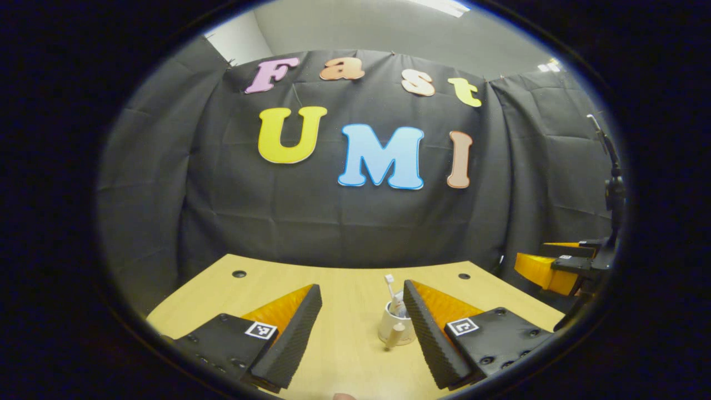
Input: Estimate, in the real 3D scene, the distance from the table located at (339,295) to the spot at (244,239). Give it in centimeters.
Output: 53.4 centimeters
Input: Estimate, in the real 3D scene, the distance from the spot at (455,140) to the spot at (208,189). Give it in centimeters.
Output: 120.3 centimeters
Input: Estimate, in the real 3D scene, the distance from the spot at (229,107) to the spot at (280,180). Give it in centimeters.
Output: 55.2 centimeters
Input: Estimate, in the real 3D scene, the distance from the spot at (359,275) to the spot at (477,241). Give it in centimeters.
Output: 57.4 centimeters
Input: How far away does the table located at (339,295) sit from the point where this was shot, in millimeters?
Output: 467 millimeters
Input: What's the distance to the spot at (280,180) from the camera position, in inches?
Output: 26.6 inches
